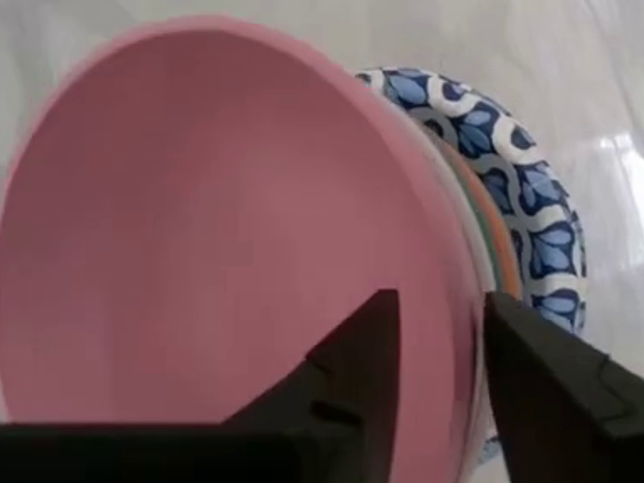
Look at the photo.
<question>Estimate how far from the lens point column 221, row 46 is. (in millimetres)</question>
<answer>135 mm</answer>
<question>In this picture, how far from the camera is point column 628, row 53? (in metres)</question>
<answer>0.248 m</answer>
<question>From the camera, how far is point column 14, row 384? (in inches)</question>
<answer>6.5 in</answer>
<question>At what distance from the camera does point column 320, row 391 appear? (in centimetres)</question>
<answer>6.5 cm</answer>
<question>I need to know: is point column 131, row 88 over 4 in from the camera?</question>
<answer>yes</answer>
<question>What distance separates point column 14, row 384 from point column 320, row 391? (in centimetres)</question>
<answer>13.5 cm</answer>
